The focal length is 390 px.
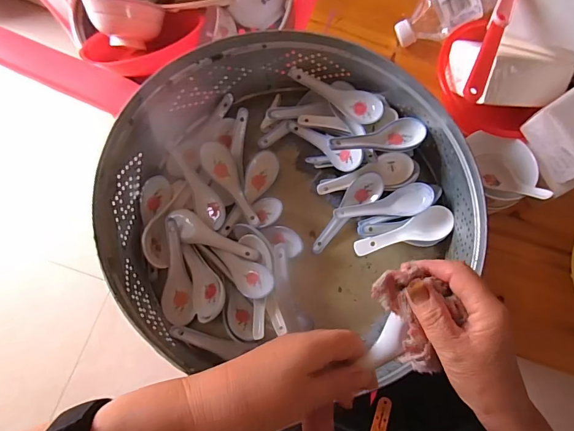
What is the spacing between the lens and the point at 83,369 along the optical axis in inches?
40.13

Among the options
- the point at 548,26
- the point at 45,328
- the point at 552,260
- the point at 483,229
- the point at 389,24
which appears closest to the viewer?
the point at 483,229

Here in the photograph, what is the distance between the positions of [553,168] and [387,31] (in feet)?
0.997

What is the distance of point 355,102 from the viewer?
20.02 inches

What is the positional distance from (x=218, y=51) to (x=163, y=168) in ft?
0.524

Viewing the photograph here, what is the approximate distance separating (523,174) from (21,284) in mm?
1319

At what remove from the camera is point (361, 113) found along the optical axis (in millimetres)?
509

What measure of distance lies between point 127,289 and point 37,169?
1.566m

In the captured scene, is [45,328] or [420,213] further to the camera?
[45,328]

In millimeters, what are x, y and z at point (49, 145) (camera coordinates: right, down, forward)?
(-892, -253, 1712)

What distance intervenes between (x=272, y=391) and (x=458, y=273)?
16.5 centimetres

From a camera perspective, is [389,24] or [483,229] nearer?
[483,229]

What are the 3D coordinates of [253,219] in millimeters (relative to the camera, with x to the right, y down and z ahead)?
(-38, 8, 497)

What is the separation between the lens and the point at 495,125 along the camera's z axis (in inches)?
18.52

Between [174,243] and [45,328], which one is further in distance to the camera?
[45,328]

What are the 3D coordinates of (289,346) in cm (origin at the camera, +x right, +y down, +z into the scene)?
(0.3, 9.3, 26.9)

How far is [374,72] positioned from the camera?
47.3 cm

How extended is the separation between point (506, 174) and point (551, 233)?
123 mm

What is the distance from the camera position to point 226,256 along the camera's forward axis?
491 mm

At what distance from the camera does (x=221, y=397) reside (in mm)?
244

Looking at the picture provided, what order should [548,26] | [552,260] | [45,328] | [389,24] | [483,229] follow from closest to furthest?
[483,229], [548,26], [552,260], [389,24], [45,328]

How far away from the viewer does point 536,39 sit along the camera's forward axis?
43.9cm

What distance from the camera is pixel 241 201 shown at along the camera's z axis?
51.1 centimetres
